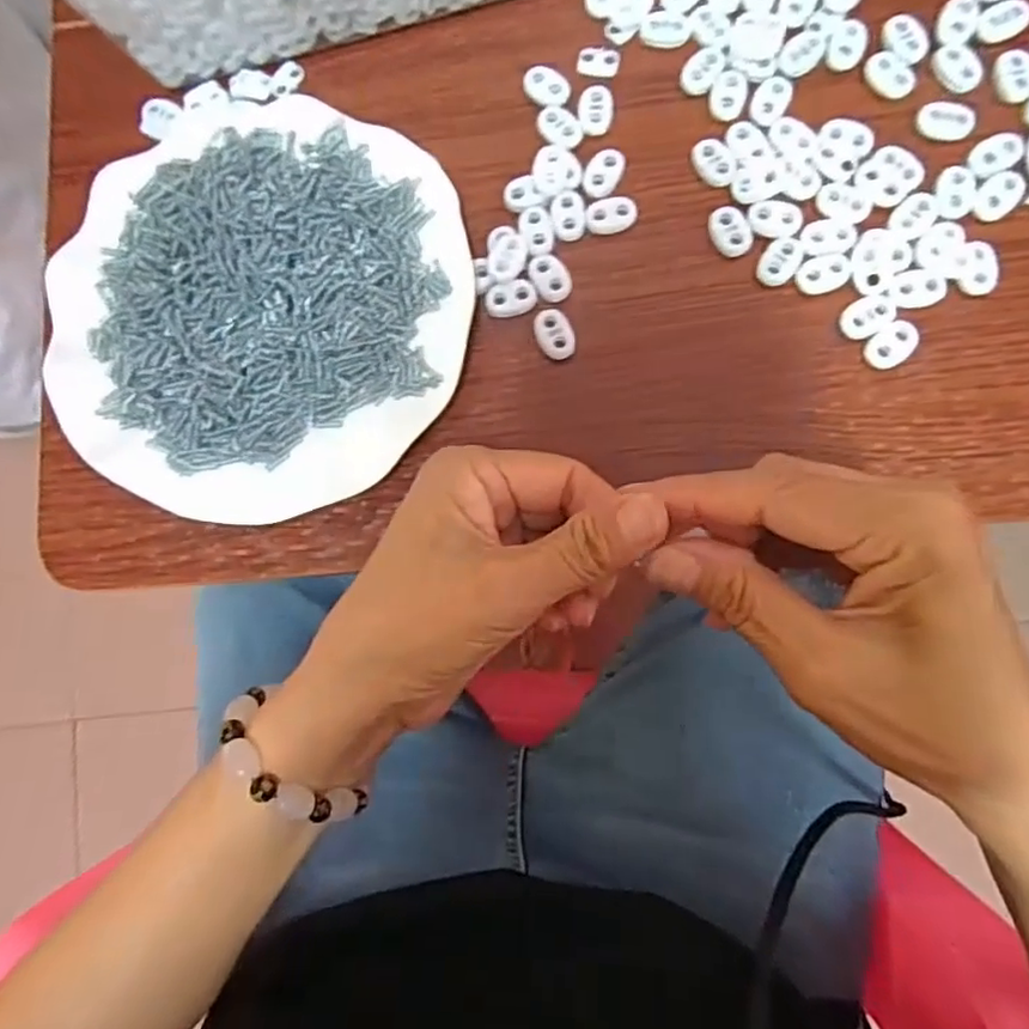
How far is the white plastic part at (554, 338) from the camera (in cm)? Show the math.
Edge pixels: (554, 308), (554, 361)
Physical size ≈ 2.3 cm
Size in pixels = 361 − 308 = 53 px
Focal length ≈ 720 px
Distance from the camera = focal length × physical size / size in pixels = 720 × 2.3 / 53 = 31.2 cm
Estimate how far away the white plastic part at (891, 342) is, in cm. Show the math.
Edge pixels: (868, 364), (915, 326)
Physical size ≈ 2.5 cm
Size in pixels = √((915 − 868)² + (364 − 326)²) = 60 px
Distance from the camera = focal length × physical size / size in pixels = 720 × 2.5 / 60 = 30.0 cm
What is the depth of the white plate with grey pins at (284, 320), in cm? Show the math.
Edge pixels: (257, 70), (257, 524)
Physical size ≈ 20.0 cm
Size in pixels = 524 − 70 = 454 px
Distance from the camera = focal length × physical size / size in pixels = 720 × 20.0 / 454 = 31.7 cm
